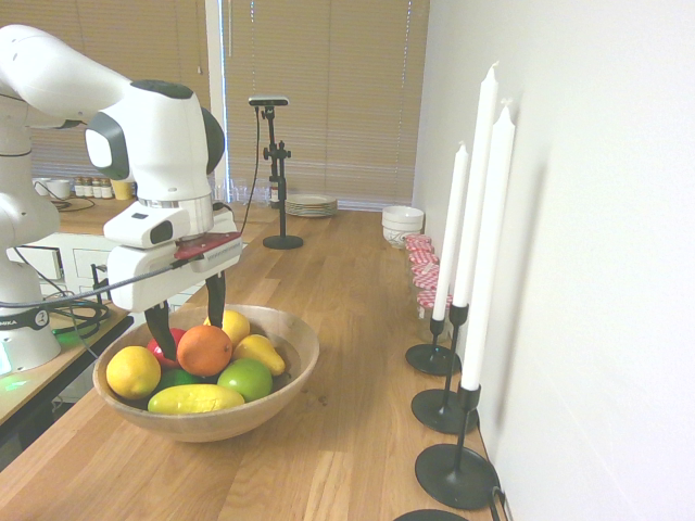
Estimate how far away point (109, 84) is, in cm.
65.6
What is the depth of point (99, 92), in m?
0.655
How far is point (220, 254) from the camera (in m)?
0.615
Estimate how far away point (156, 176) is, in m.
0.495
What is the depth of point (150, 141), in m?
0.478
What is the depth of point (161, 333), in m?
0.557
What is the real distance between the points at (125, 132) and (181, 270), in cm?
17.8
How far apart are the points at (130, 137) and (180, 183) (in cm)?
7.4
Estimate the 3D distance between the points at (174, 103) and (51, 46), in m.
0.329
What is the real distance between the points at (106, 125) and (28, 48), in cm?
26.6
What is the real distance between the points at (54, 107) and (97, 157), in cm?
20.0
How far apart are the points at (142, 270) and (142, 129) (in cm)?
16.0
